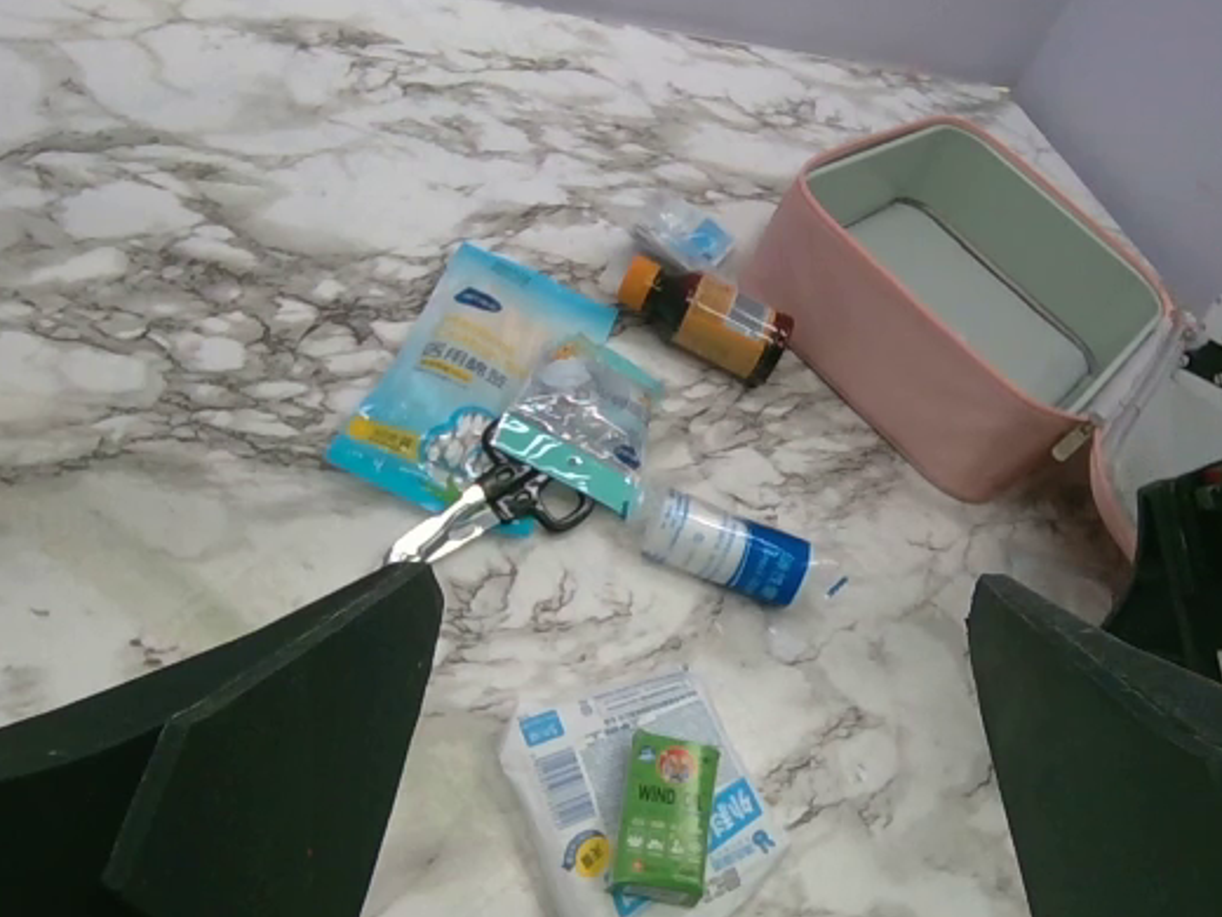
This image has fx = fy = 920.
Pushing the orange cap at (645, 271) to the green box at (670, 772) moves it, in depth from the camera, closer
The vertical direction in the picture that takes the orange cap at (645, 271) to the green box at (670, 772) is down.
